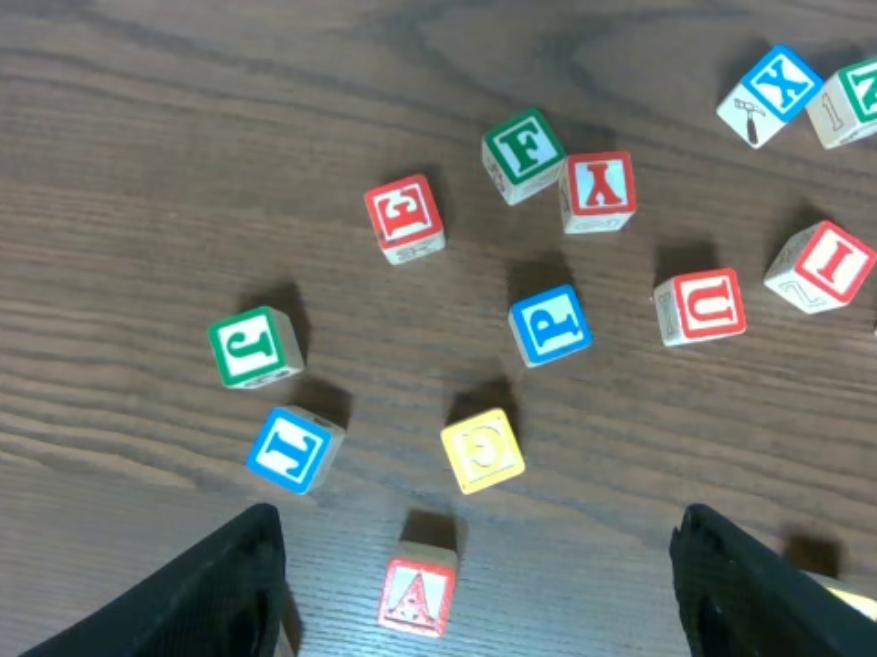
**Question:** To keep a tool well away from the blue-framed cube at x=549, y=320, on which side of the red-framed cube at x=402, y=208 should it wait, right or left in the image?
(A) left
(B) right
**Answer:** A

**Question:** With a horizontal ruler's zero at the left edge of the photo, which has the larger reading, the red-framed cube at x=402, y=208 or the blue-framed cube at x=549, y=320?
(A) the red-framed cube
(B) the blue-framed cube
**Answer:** B

